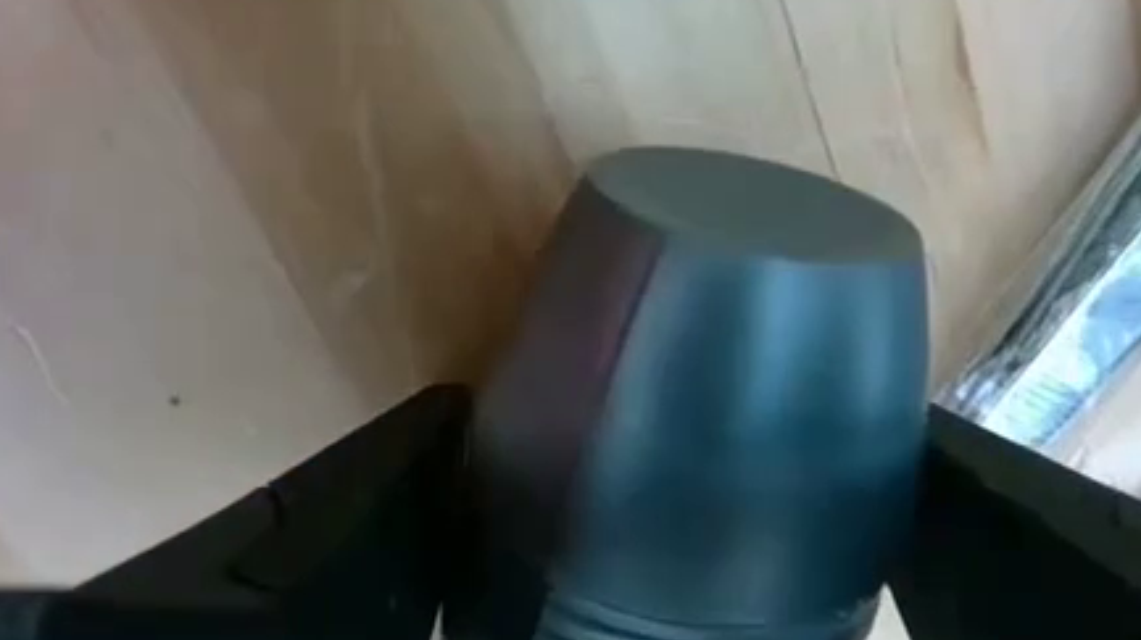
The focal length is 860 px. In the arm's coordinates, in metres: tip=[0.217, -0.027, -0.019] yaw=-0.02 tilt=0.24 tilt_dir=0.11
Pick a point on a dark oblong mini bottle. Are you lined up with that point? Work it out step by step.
Dark oblong mini bottle: at (696, 412)
Spot straight below the gripper: (658, 415)
Error right in the picture ≈ -0.007 m (as if seen from straight overhead; perspective puts the point's pixel right of the landing spot)
Error up in the picture ≈ 0.017 m
Picture right, in the arm's axes = (cos(yaw), sin(yaw)) = (cos(-0.02), sin(-0.02)) = (1.000, -0.020)
Picture up, in the arm's axes = (-sin(yaw), cos(yaw)) = (0.020, 1.000)
Move = error right × picture right + error up × picture up = -0.007 × (1.000, -0.020) + 0.017 × (0.020, 1.000) = (-0.007, 0.017) m
New position = tip + move = (0.217, -0.027) + (-0.007, 0.017) = (0.210, -0.010) m
Distance to move = √((-0.007)² + 0.017²) = 0.018 m
Lined up (within 0.02 m)? 0.018 < 0.02, so yes
